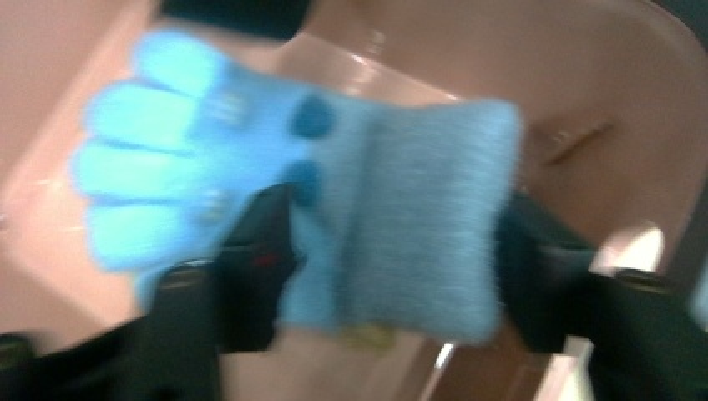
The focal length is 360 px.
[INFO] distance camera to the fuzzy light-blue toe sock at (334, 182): 10.4 cm
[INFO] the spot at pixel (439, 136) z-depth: 9.4 cm
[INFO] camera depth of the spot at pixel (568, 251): 6.4 cm
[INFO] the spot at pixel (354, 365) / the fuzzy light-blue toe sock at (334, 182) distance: 8.8 cm
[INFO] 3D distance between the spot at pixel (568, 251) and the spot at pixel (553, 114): 10.3 cm
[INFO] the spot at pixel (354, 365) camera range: 15.2 cm
